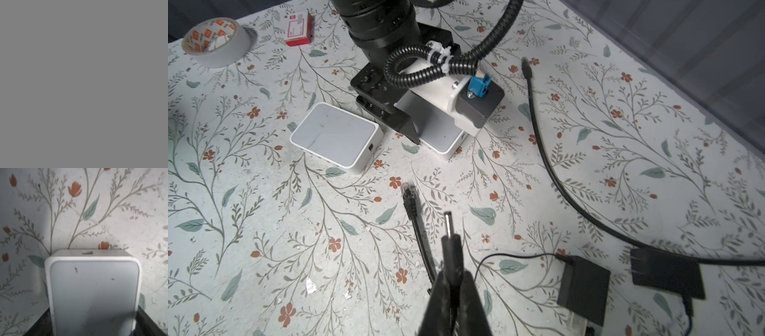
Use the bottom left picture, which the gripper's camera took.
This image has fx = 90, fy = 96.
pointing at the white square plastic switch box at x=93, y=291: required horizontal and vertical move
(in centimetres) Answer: right 0.0 centimetres, then up 3.1 centimetres
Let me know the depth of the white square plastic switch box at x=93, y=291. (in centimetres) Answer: 7.1 centimetres
